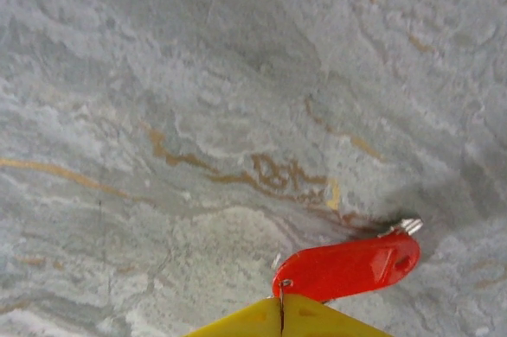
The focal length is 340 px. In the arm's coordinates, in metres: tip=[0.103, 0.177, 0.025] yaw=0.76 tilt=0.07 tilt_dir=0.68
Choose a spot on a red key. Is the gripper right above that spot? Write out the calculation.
Red key: pixel (346, 267)
Where the gripper would land: (277, 280)
Offset right in the picture ≈ 0.021 m
Offset up in the picture ≈ 0.005 m
Picture right, in the arm's axes = (cos(yaw), sin(yaw)) = (cos(0.76), sin(0.76)) = (0.725, 0.689)
Picture up, in the arm's axes = (-sin(yaw), cos(yaw)) = (-0.689, 0.725)
Move = offset right × picture right + offset up × picture up = 0.021 × (0.725, 0.689) + 0.005 × (-0.689, 0.725) = (0.012, 0.018) m
Goal = tip + move = (0.103, 0.177) + (0.012, 0.018) = (0.115, 0.195) m
Length of the move = √(0.012² + 0.018²) = 0.022 m
Lined up (within 0.02 m)? 0.022 ≥ 0.02, so no
